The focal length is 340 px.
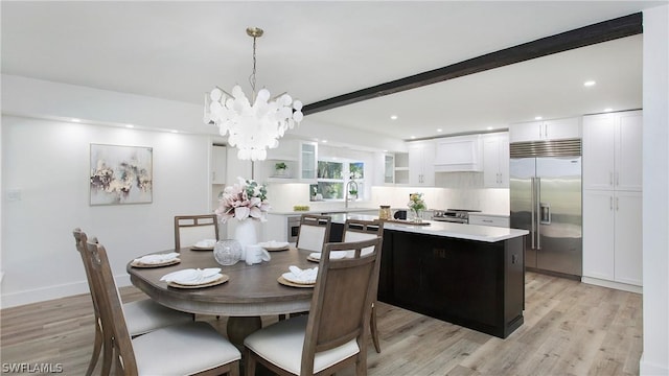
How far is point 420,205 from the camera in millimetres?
3896

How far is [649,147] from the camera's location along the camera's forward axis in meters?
2.18

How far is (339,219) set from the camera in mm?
4613

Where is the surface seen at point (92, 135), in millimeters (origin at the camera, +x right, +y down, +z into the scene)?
(-2905, -634, 4121)

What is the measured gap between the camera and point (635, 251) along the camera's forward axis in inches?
171

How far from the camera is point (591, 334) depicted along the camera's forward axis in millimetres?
3061

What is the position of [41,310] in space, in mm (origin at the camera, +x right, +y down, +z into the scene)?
(-3016, 1263, 3531)

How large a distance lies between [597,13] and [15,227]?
5.51 meters

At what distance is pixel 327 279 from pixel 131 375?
0.96 m

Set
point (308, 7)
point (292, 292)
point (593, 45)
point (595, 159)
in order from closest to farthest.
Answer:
point (292, 292) → point (308, 7) → point (593, 45) → point (595, 159)

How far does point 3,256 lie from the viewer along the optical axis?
11.9ft

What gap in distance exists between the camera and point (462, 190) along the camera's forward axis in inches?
265

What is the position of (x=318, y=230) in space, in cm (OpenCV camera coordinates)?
(-15, 40, 323)

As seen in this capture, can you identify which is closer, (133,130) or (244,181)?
(244,181)

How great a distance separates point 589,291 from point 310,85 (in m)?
4.32

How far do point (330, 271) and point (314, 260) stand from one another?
962 mm

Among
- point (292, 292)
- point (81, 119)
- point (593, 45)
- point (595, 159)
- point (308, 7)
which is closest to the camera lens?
point (292, 292)

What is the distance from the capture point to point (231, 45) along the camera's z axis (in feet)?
8.79

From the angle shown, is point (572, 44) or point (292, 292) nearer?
point (292, 292)

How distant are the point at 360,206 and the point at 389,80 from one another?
4124 millimetres

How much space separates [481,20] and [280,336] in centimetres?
233

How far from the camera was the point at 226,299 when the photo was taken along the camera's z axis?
1697 millimetres

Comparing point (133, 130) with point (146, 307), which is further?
point (133, 130)
